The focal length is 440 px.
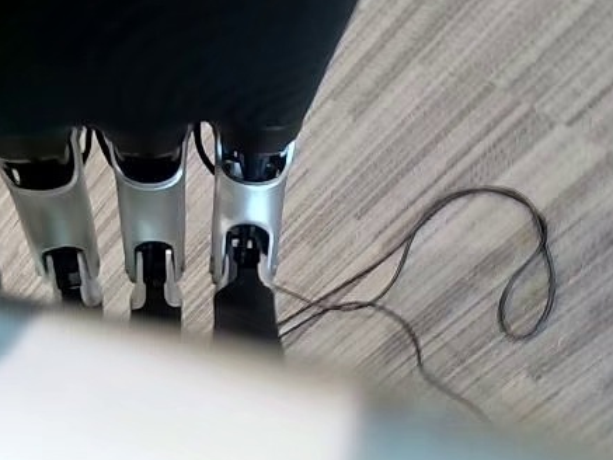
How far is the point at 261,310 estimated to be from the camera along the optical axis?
0.10 metres

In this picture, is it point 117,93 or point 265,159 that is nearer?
point 117,93

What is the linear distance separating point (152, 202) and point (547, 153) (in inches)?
31.40

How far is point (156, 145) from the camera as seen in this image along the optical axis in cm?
10.3

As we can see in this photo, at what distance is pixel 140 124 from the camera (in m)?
0.07

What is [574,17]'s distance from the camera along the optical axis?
2.696ft

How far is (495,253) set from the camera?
788 millimetres

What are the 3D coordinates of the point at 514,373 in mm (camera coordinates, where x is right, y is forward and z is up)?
(316, 722, -224)

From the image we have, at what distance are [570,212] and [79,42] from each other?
2.649 ft

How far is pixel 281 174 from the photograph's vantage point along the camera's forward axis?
109 mm

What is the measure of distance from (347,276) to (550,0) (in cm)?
59.4

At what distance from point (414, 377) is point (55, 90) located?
839mm

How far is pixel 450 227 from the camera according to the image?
0.85 meters

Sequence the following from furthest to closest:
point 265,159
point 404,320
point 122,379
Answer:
point 404,320 > point 265,159 > point 122,379

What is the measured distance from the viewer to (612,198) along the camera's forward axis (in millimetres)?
714

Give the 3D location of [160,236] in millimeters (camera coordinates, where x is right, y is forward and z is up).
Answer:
(-43, 125, -2)

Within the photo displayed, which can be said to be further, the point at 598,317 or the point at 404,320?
the point at 404,320

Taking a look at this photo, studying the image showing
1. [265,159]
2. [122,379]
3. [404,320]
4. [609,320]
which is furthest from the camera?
[404,320]

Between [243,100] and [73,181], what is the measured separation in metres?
0.07

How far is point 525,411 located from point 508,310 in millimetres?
153

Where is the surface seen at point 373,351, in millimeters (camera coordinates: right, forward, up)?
(129, 871, -237)

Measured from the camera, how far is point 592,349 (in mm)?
669
